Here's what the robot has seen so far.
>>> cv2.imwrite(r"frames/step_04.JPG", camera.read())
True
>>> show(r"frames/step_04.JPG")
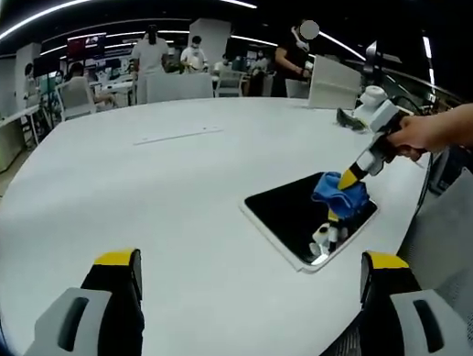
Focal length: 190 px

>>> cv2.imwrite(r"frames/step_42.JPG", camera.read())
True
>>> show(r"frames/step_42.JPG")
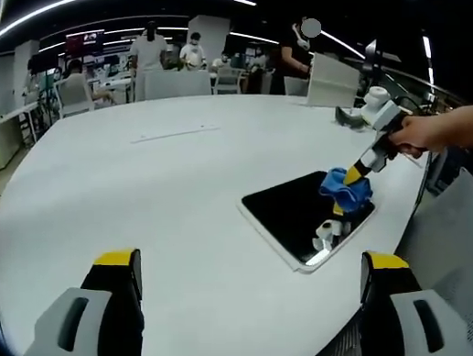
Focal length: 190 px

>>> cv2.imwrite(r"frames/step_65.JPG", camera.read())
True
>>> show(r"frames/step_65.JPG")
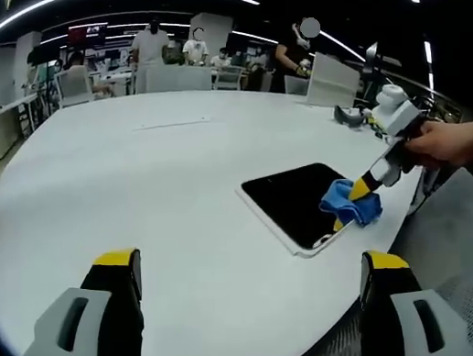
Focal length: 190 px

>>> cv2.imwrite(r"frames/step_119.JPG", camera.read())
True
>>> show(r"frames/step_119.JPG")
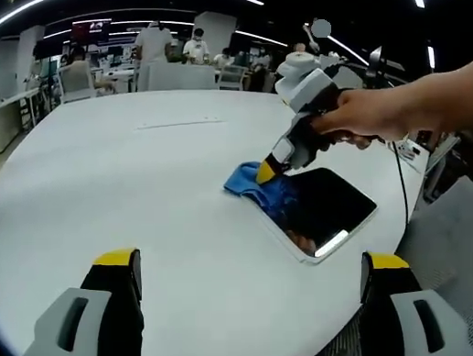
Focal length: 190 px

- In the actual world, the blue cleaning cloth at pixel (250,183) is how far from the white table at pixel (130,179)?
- Around 21.3 cm.
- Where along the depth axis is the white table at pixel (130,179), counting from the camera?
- Around 31.2 cm.
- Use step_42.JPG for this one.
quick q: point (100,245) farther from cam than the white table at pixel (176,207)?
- No.
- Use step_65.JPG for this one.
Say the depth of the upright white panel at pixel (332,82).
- Around 115.2 cm.
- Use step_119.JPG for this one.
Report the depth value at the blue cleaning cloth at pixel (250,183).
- Around 30.6 cm.
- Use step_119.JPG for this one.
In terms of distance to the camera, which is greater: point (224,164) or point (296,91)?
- Point (224,164).
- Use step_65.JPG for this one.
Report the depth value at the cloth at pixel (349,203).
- Around 27.6 cm.
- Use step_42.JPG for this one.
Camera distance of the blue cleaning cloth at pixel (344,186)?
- Around 33.3 cm.
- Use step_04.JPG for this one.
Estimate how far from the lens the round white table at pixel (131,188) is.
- Around 34.3 cm.
